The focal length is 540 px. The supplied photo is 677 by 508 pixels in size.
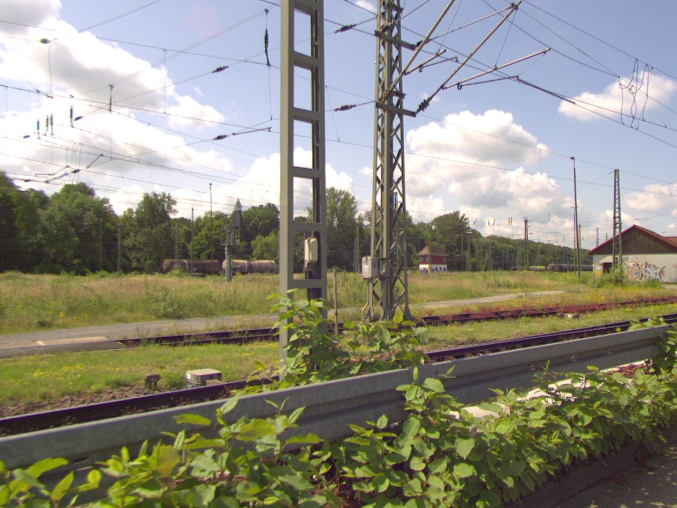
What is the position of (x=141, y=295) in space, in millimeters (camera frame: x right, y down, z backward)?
(-7366, 1501, -20349)

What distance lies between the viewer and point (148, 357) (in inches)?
399

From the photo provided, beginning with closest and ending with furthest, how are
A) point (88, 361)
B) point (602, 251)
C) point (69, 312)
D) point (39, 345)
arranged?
point (88, 361) → point (39, 345) → point (69, 312) → point (602, 251)

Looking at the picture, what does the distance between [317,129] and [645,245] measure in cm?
6575

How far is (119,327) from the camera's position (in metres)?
16.2

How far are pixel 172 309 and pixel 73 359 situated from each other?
1007 cm

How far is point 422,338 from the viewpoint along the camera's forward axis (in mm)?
12956

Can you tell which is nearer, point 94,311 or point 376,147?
point 376,147

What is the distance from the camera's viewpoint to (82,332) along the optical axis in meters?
14.7

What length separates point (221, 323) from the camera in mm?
16342

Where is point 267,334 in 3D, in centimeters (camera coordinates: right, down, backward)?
(-187, 205, -1418)

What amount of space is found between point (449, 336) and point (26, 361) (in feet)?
29.9

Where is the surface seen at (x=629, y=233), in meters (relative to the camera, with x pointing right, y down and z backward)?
(33.56, -2.22, -60.87)

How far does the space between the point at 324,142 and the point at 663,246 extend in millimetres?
65623

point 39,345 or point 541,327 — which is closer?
point 39,345

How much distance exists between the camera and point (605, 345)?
1151 centimetres

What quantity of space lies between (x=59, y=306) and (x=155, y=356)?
34.1 feet

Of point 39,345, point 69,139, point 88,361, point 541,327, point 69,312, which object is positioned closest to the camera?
point 88,361

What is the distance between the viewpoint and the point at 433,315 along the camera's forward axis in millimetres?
19577

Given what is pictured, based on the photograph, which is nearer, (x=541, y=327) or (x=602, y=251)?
(x=541, y=327)

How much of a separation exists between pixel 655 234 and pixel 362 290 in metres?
47.0

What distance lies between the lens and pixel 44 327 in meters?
15.7

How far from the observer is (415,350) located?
11.3 meters
